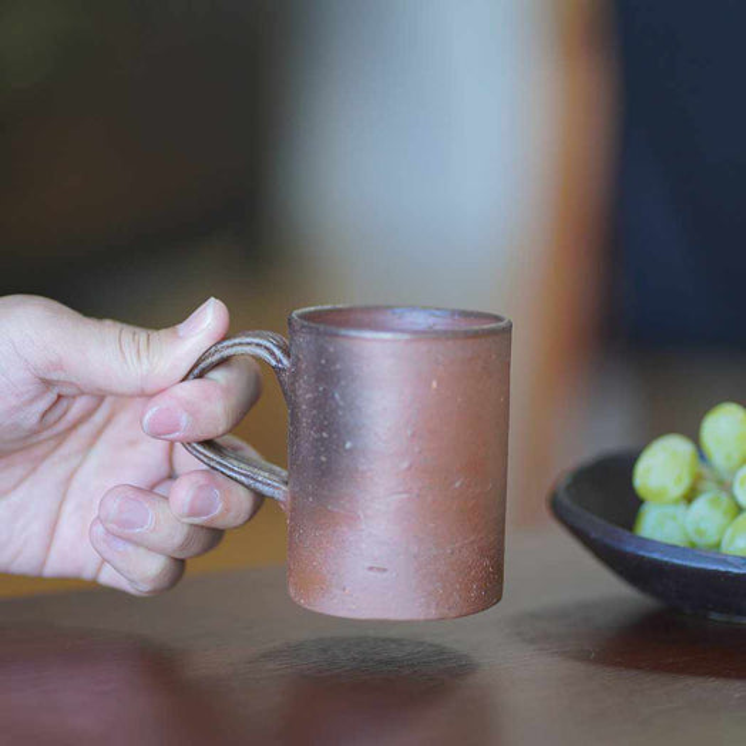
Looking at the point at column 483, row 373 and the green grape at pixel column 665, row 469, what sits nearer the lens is the point at column 483, row 373.
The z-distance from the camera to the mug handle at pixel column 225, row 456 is 639 mm.
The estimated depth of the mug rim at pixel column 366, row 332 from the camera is 576 mm.
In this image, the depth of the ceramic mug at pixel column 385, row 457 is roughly 581 mm.
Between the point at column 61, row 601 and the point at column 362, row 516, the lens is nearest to the point at column 362, row 516.
